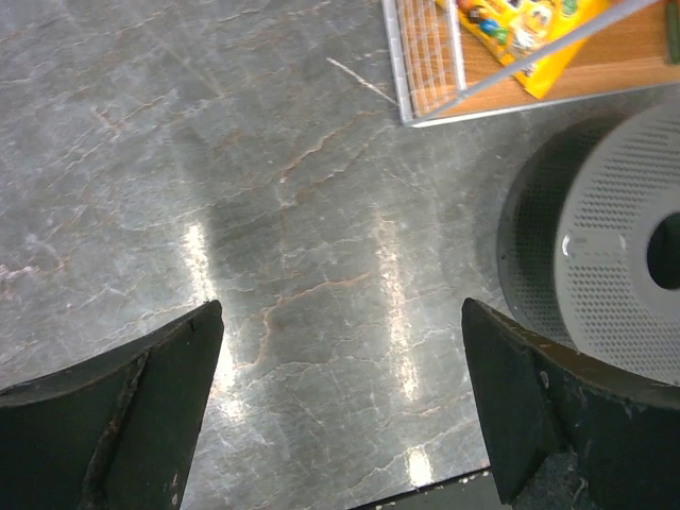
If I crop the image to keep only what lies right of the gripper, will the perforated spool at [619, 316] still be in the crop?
Yes
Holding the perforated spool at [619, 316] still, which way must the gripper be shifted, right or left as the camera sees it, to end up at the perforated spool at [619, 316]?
Right
